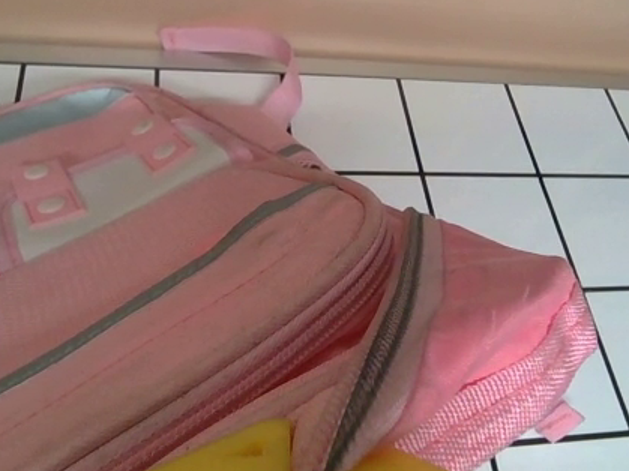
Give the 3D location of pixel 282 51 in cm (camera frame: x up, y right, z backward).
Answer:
(15.0, -2.6, -48.4)

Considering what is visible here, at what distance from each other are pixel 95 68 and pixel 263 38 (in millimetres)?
136

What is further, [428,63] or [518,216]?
[428,63]

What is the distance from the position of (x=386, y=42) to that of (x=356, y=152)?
0.123m

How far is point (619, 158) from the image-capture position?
0.508 m

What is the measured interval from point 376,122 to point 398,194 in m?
0.069

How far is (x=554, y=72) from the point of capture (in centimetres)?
54.8

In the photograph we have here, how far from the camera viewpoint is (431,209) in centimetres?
44.4

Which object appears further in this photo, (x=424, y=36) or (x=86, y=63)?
(x=424, y=36)

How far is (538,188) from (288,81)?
21.4 centimetres

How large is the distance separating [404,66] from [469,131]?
0.270 feet

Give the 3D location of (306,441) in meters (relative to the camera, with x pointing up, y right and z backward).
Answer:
(-0.028, -0.001, -0.082)

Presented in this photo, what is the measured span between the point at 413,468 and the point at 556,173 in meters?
0.457

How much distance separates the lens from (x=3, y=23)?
45.2 cm

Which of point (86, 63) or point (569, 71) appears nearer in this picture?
point (86, 63)

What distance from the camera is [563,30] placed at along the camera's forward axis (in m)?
0.533

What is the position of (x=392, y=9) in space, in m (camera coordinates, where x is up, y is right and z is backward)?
(0.186, 0.064, -0.490)

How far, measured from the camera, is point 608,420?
387 mm

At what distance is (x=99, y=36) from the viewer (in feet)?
1.551

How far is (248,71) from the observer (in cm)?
48.1

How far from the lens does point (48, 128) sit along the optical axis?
0.400m
